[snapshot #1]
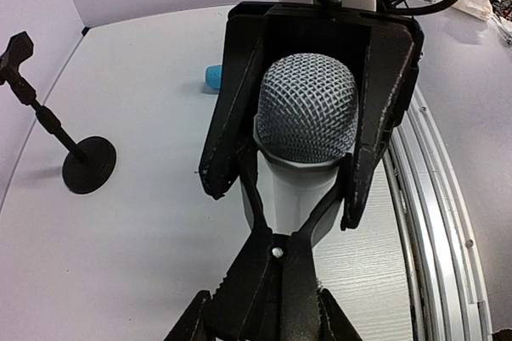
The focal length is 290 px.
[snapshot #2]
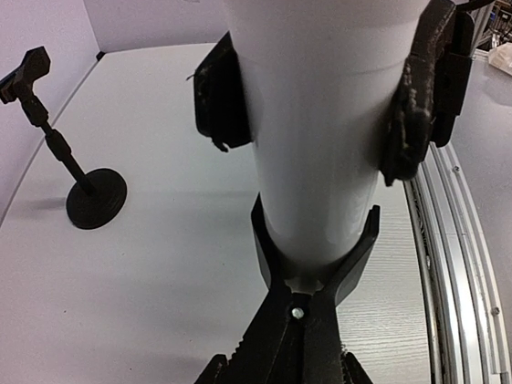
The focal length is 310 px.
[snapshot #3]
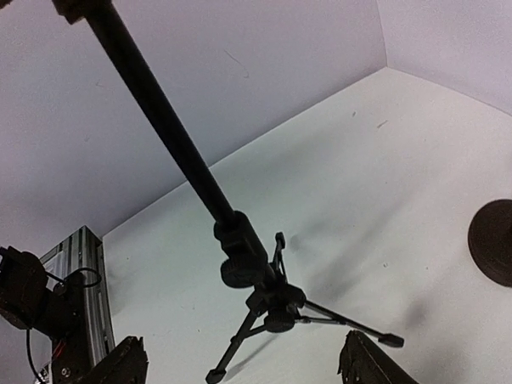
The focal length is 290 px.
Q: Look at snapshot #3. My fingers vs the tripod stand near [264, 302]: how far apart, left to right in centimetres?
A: right by 1.5 cm
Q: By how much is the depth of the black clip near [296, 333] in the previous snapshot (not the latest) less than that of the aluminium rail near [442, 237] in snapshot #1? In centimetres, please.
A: 25.1 cm
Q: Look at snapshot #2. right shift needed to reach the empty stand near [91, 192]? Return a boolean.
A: false
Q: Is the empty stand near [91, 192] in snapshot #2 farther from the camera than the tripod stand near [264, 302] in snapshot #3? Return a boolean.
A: true
